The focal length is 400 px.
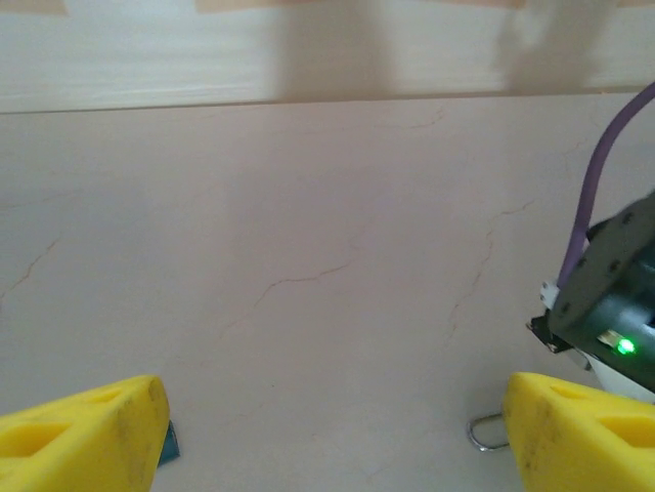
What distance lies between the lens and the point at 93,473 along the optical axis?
0.068 m

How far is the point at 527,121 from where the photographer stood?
21.47 inches

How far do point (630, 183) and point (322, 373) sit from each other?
43.3 cm

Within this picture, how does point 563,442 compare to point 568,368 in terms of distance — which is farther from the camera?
point 568,368

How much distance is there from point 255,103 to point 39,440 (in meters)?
0.526

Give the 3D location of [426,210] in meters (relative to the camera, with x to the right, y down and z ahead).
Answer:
(0.103, -0.037, 0.424)

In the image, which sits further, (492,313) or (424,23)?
(424,23)

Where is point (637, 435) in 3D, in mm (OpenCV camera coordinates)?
(55, 34, 71)

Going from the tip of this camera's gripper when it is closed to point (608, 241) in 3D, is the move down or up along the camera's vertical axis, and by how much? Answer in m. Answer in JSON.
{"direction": "up", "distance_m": 0.036}

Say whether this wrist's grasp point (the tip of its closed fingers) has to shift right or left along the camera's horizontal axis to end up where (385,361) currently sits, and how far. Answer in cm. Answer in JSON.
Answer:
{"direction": "right", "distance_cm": 4.3}

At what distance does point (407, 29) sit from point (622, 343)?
19.23 inches

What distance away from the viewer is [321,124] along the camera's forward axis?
0.516 meters

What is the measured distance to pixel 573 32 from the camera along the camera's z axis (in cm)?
54.7

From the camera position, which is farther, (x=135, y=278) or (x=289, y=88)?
(x=289, y=88)

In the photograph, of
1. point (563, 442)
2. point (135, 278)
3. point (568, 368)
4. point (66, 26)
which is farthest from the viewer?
point (66, 26)

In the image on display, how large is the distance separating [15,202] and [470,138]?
1.698 feet

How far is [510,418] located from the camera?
0.092 meters

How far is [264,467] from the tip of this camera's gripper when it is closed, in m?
0.205

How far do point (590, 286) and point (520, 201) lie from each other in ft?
1.080

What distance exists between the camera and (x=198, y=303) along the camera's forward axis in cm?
33.8

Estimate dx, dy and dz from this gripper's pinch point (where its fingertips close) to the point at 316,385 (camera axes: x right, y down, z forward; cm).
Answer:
(-1.0, 6.9, 20.5)

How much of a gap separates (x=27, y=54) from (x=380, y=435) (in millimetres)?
545

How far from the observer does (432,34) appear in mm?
516

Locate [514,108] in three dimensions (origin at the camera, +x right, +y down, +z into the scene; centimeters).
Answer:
(26.3, -19.4, 56.5)

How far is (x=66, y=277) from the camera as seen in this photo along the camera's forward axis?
1.141 ft

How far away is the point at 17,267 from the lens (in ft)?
1.156

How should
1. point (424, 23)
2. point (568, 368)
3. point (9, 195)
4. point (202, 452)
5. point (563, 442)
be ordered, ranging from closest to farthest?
point (563, 442)
point (202, 452)
point (568, 368)
point (9, 195)
point (424, 23)
